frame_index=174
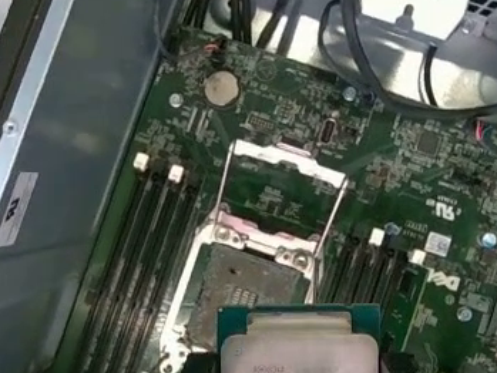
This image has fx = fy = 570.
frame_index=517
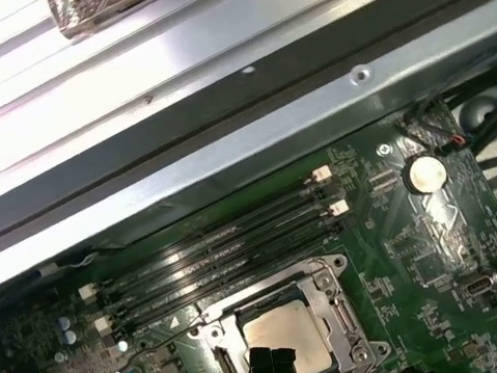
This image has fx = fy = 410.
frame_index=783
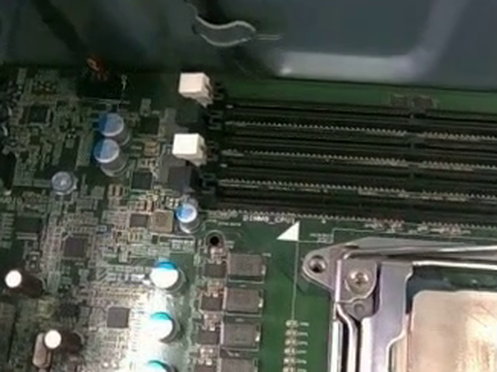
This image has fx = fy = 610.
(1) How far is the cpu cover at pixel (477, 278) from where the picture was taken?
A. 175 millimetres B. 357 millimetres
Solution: A.
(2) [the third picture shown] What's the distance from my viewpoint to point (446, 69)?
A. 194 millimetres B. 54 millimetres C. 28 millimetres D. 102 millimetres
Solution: A.
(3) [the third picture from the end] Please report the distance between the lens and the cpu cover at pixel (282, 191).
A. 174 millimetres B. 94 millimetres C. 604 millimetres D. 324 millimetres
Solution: D.
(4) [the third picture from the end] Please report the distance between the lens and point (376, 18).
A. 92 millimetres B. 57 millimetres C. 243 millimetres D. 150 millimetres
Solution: C.
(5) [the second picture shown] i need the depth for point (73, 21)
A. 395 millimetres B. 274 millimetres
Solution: B.
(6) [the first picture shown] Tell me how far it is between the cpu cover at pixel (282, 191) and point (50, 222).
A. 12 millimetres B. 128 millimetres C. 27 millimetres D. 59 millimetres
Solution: B.
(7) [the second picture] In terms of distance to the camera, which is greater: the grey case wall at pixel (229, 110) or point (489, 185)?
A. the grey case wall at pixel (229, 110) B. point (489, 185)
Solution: B.
